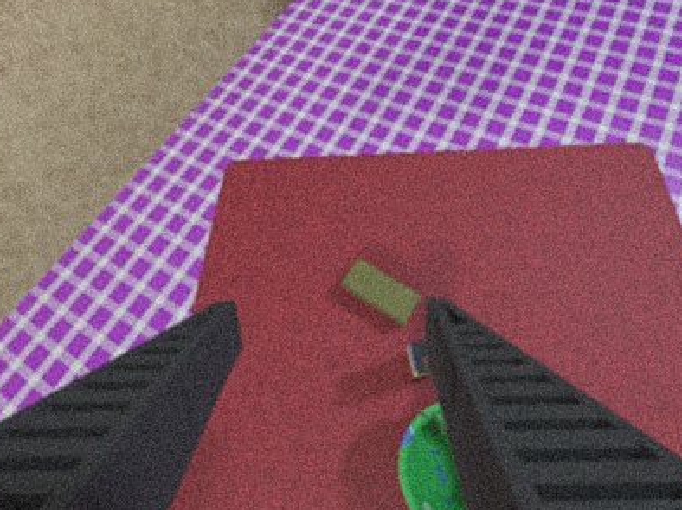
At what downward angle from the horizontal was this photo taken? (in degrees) 67°
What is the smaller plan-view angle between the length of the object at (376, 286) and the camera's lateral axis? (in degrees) 35°
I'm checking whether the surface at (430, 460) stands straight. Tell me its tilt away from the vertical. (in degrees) 90°
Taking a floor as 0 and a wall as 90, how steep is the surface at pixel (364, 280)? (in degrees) 0°
